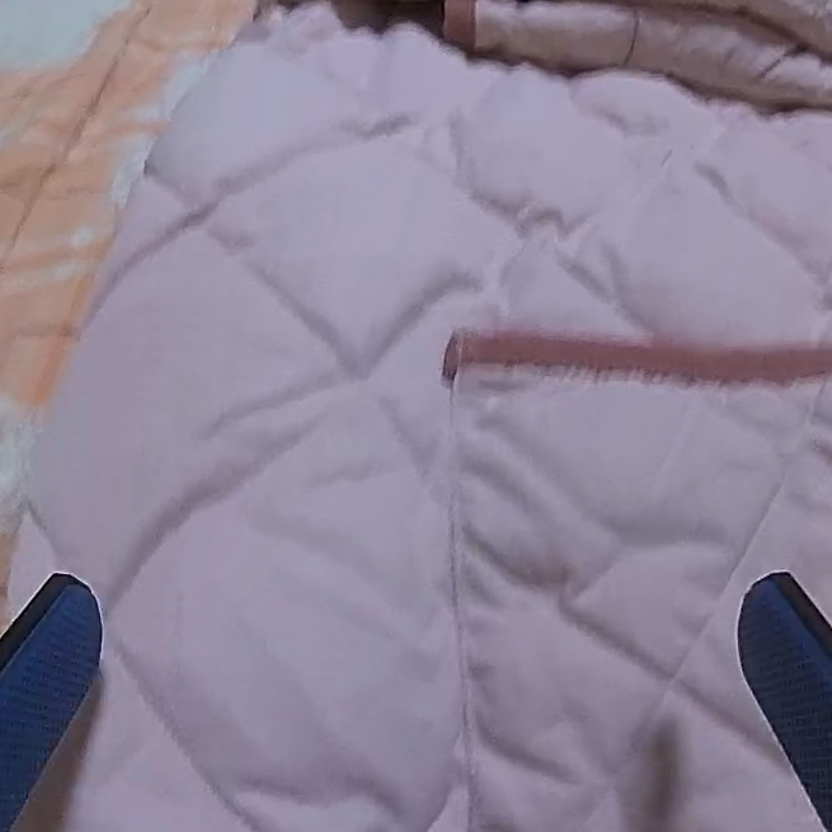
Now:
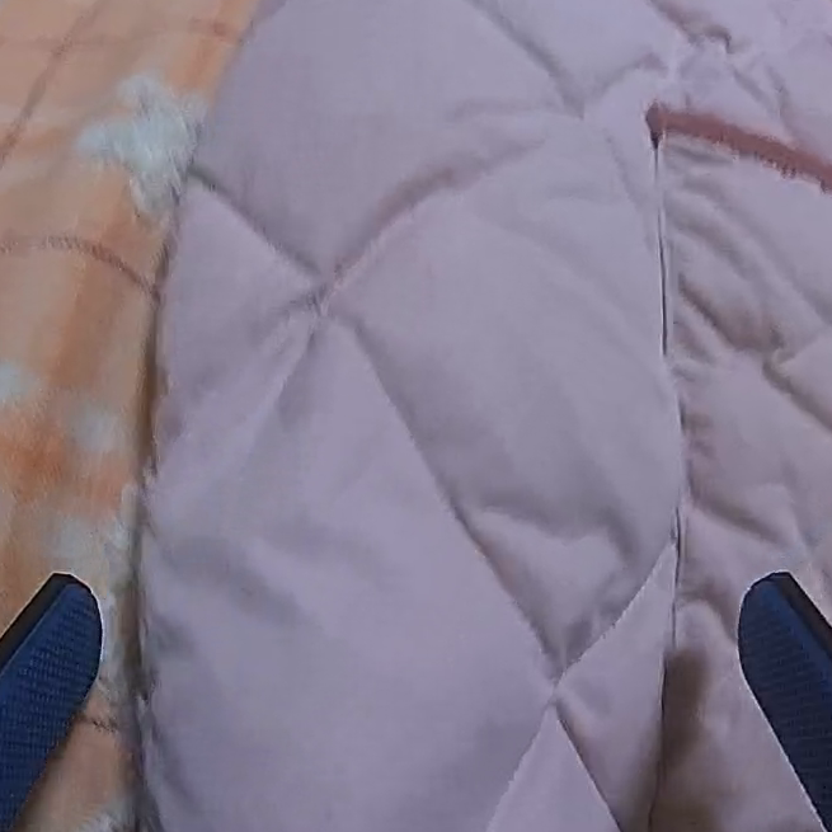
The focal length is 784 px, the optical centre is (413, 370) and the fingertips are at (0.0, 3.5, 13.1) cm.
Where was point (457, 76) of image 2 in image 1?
[224, 381]
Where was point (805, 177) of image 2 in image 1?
[622, 374]
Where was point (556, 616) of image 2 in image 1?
out of view
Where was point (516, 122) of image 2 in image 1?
[284, 414]
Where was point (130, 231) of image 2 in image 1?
out of view
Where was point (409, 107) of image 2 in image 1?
[172, 429]
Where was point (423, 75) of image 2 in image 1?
[189, 390]
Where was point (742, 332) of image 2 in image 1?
[531, 572]
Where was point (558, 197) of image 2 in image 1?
[321, 484]
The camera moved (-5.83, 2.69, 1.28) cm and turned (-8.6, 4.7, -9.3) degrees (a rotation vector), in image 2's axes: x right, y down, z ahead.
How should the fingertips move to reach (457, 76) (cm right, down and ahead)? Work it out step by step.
In image 1: (224, 381)
Lens distortion: small
With the camera's turn undone = (224, 381) rotated by (8.6, -4.7, 9.3) degrees = (162, 225)
Shift in x = 162 - 457 = -295 px
Pixels from centre = 162 - 413 = -251 px
Depth = (focal length * move right - pixels from centre * move ahead) / shift = (784 * (-5.83) - (-251) * 1.28) / (-295) = (-4570.72 - (-321.28)) / (-295) = -4249.44 / (-295) = 14.4 cm
Right of the camera: about 0.9 cm
Down from the camera: about -5.7 cm
Offset = (right, down, depth) - fingertips = (0.9, -5.7, 14.4) - (0.0, 3.5, 13.1) = (0.9, -9.2, 1.3) cm
Would closing now pinch that exact spot? no
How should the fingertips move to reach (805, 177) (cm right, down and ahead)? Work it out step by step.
In image 1: (622, 374)
Lens distortion: too large to triangulate
Depth: about 16.7 cm
Right of the camera: about 9.4 cm
Down from the camera: about -4.6 cm
Offset = (right, down, depth) - fingertips = (9.4, -4.6, 16.7) - (0.0, 3.5, 13.1) = (9.4, -8.1, 3.6) cm
Would closing now pinch that exact spot? no
